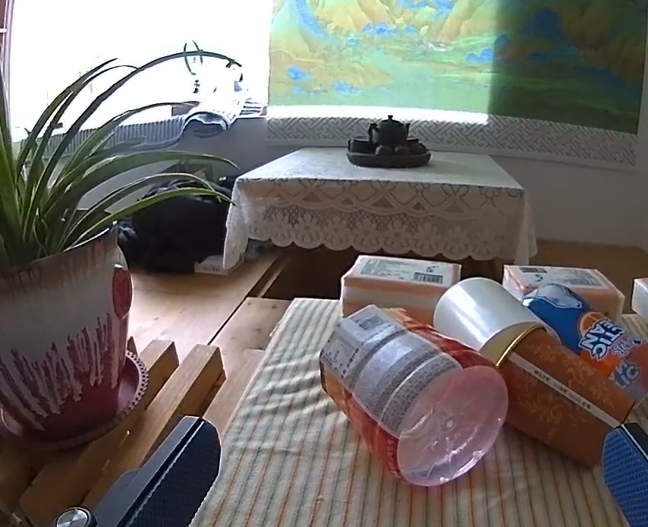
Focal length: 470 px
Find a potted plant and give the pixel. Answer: (29,313)
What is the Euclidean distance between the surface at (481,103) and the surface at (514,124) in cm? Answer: 14.5 cm
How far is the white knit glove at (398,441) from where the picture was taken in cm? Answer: not found
